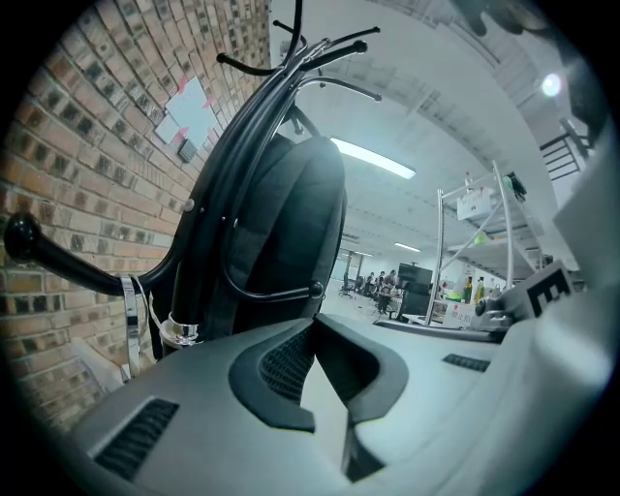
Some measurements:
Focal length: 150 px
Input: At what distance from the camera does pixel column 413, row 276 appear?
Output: approx. 295.9 centimeters
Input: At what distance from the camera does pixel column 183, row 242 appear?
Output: approx. 9.4 centimeters
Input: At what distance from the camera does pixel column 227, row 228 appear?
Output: approx. 12.4 centimeters
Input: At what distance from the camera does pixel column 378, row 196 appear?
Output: approx. 267.1 centimeters
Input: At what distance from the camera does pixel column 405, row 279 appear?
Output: approx. 302.9 centimeters
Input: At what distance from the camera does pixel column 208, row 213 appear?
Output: approx. 11.0 centimeters
